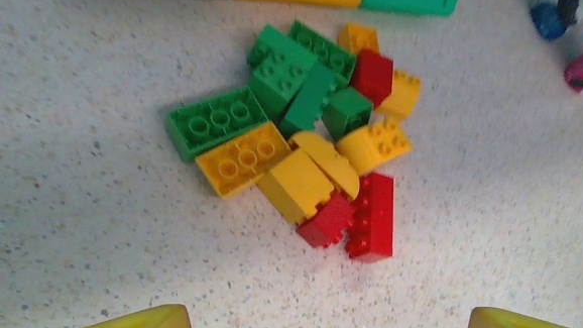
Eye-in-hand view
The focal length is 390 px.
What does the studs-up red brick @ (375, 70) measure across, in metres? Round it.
0.04 metres
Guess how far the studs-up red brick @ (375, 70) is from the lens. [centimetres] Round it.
34 centimetres
